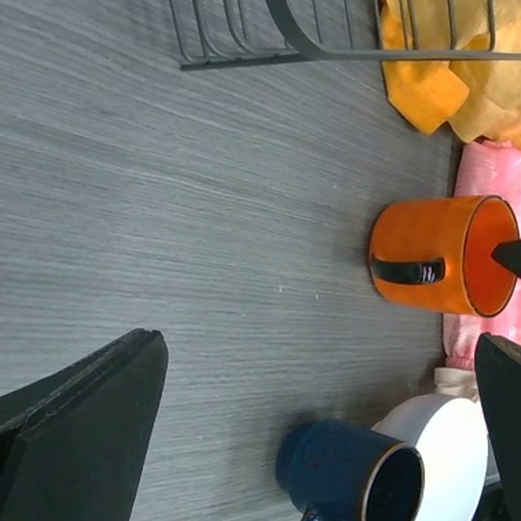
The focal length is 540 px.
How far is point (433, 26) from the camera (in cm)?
39.8
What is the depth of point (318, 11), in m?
0.356
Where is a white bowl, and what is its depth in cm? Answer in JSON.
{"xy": [444, 426], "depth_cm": 39.3}
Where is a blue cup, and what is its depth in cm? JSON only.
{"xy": [352, 479], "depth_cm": 30.9}
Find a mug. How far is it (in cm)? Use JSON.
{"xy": [432, 248], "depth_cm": 36.6}
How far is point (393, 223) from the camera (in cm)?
39.8
